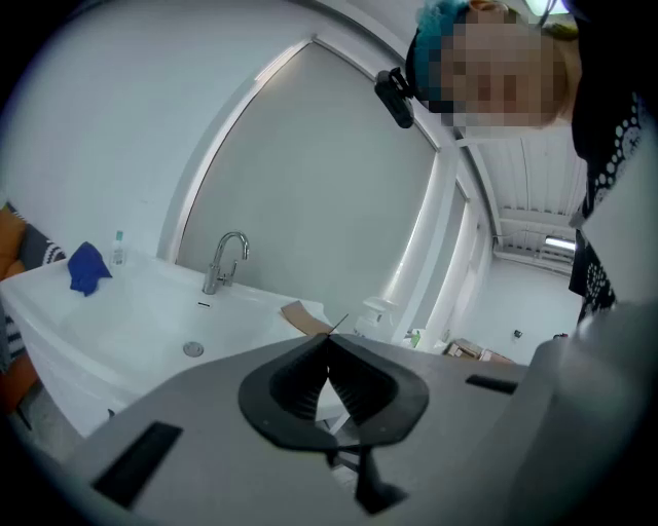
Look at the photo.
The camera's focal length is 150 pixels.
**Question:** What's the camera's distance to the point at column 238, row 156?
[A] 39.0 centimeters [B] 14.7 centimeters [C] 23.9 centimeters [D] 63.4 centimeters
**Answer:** D

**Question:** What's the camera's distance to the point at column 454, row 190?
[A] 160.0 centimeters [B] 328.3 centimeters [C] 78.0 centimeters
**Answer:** A

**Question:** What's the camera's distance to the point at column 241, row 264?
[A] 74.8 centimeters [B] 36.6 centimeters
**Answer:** A

